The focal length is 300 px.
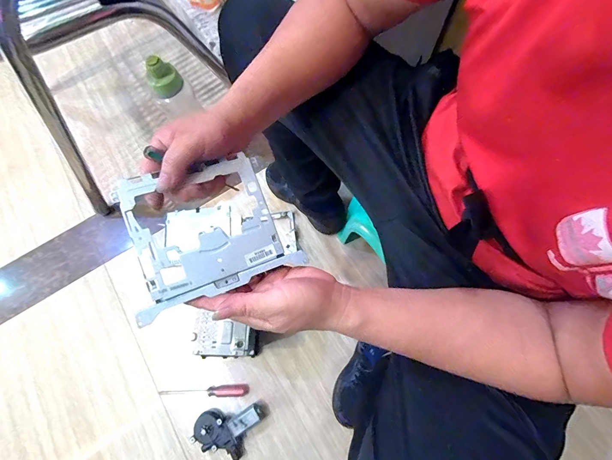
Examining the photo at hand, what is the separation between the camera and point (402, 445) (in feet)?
0.91

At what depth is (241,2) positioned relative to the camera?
456 millimetres

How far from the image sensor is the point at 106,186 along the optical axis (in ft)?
2.77

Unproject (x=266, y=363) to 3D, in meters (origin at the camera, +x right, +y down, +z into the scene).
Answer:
(-0.092, 0.310, 0.688)

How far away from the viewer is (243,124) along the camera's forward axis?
0.33m

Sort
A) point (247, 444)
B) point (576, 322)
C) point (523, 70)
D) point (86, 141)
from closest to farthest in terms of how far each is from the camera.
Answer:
point (523, 70) → point (576, 322) → point (247, 444) → point (86, 141)

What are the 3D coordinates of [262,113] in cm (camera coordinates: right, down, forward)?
(-5.1, -13.6, 34.8)

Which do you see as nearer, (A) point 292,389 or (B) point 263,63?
(B) point 263,63

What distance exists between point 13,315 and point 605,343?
1121 millimetres

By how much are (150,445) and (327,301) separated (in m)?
0.66

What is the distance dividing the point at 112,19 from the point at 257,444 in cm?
91.4

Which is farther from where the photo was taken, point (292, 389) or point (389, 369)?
point (292, 389)

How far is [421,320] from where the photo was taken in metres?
0.28

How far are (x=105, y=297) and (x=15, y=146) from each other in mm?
643

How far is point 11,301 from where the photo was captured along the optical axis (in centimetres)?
76.7

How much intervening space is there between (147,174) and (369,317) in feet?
0.86

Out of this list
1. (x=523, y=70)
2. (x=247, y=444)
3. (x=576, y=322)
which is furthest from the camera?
(x=247, y=444)

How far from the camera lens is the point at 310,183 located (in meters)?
0.64

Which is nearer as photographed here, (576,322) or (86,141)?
(576,322)

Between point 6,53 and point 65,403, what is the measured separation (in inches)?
28.03

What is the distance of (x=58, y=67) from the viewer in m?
0.98

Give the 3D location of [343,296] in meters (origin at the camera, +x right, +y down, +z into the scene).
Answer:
(0.037, 0.065, 0.289)

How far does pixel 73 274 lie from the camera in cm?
78.8
